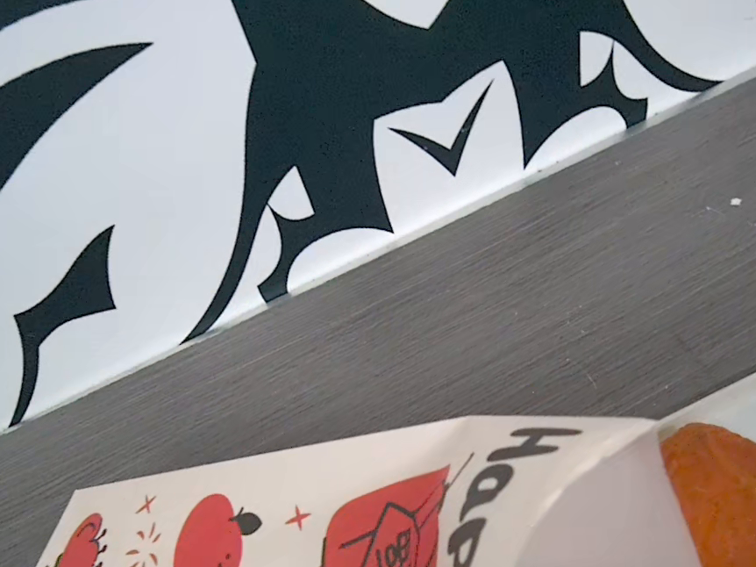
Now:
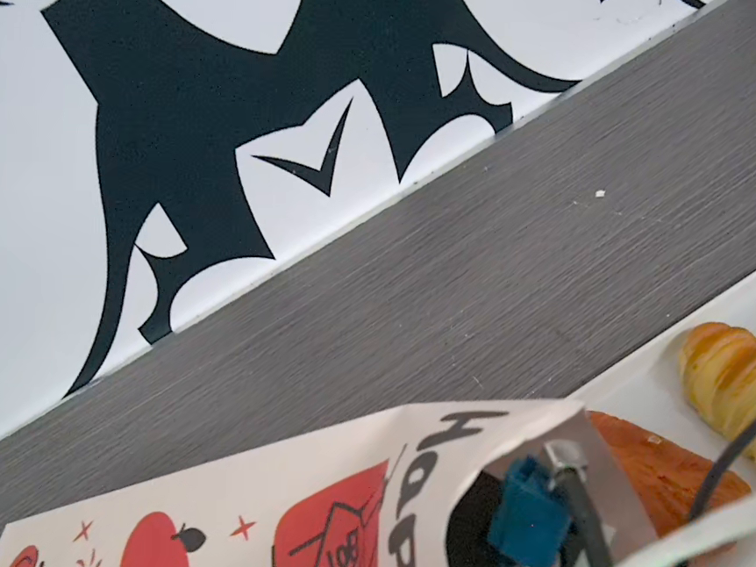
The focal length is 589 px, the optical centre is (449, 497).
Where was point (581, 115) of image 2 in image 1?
[722, 118]
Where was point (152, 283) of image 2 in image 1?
[277, 243]
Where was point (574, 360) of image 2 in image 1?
[694, 370]
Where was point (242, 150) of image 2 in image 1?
[380, 122]
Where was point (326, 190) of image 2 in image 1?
[453, 169]
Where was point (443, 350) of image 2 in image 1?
[558, 343]
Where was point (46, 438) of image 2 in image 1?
[163, 381]
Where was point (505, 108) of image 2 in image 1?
[641, 103]
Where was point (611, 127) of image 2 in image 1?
[754, 134]
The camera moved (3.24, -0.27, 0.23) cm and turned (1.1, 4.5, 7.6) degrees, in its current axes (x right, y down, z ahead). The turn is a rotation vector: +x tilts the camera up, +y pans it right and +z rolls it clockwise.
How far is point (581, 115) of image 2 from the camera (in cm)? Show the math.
Match in image 1: (722, 118)
Lens distortion: small, but non-square pixels can throw off triangulation
Depth by eye ≈ 48.4 cm
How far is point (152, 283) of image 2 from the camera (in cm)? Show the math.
Match in image 1: (277, 243)
Lens distortion: small, but non-square pixels can throw off triangulation
Depth by eye ≈ 44.1 cm
